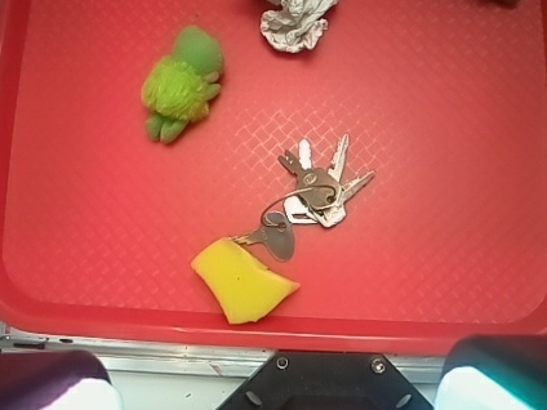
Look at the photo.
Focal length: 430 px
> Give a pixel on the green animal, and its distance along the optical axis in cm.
(181, 84), 29.1 cm
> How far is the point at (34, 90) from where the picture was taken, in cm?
The depth is 30.9 cm.
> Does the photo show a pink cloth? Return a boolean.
false
